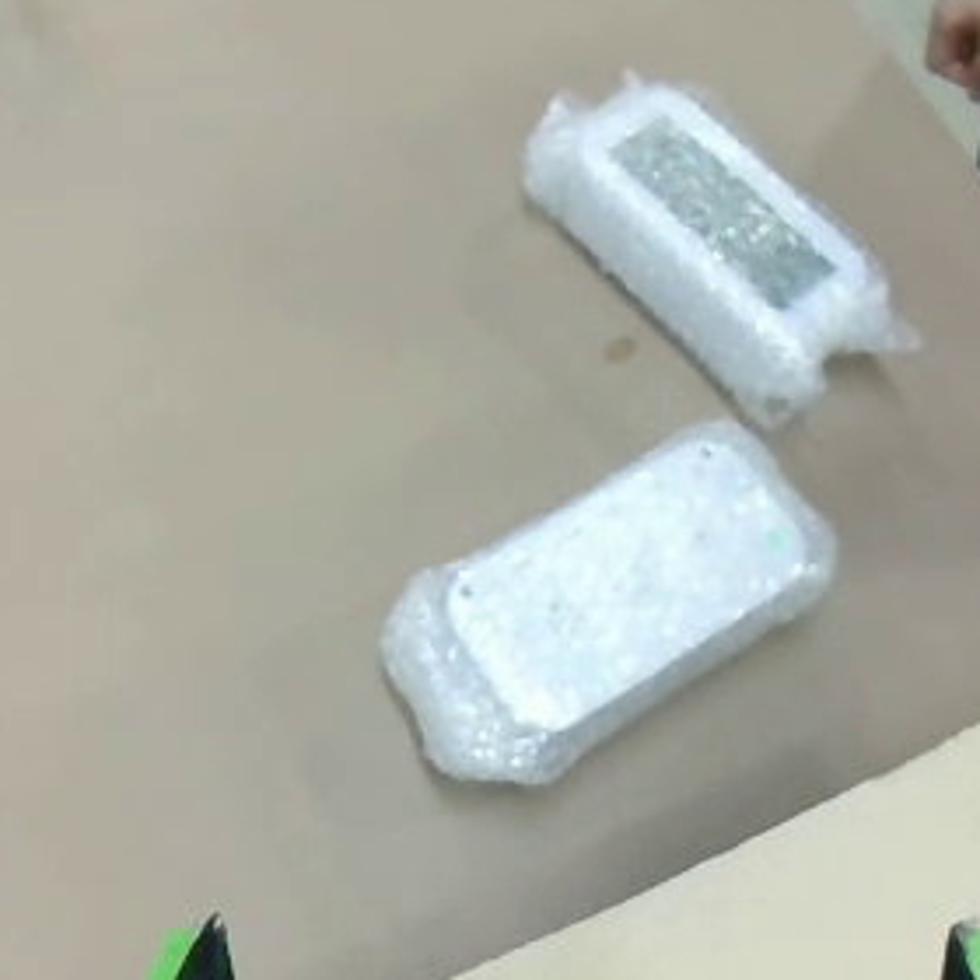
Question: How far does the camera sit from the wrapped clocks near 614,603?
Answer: From the lens, the wrapped clocks near 614,603 is about 45.8 centimeters away.

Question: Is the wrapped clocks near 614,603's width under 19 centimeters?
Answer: yep

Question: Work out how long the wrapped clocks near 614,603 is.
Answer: The true length of the wrapped clocks near 614,603, not its pixel size, is 17.3 centimeters.

